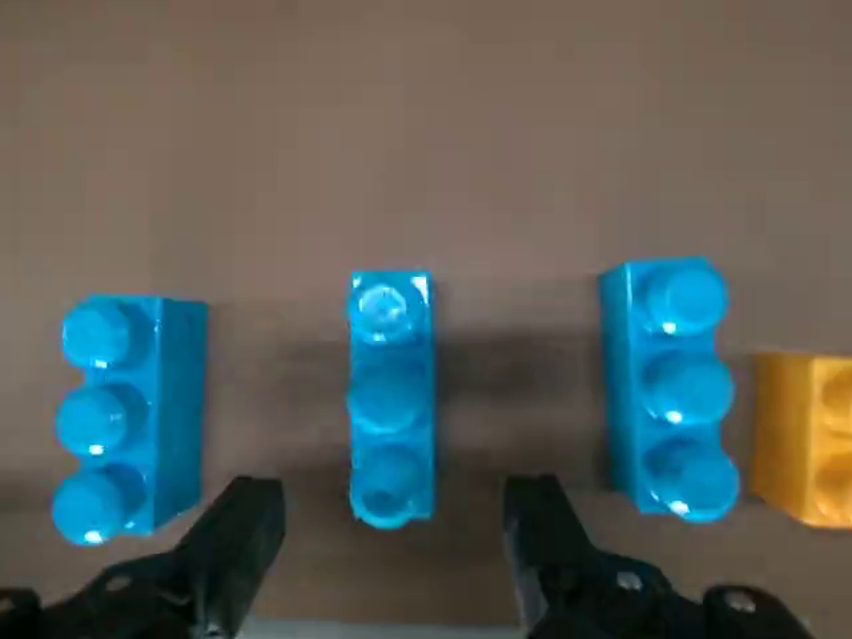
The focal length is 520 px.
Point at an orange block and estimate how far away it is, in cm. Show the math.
Pixel: (803, 433)
Edge pixels: (801, 354), (801, 521)
Size in the image = 521 - 354 = 167 px
True size ≈ 6.3 cm
Distance from the camera = focal length × true size / size in the image = 520 × 6.3 / 167 = 19.6 cm
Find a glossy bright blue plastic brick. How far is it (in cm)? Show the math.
Pixel: (389, 309)
Edge pixels: (391, 272), (391, 527)
Size in the image = 527 - 272 = 255 px
True size ≈ 9.1 cm
Distance from the camera = focal length × true size / size in the image = 520 × 9.1 / 255 = 18.6 cm
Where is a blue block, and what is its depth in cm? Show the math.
Pixel: (131, 422)
Edge pixels: (125, 533), (134, 298)
Size in the image = √((134 - 125)² + (533 - 298)²) = 235 px
True size ≈ 9.1 cm
Distance from the camera = focal length × true size / size in the image = 520 × 9.1 / 235 = 20.1 cm
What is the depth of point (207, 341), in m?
0.239
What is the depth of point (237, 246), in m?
0.239
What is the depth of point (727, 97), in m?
0.226
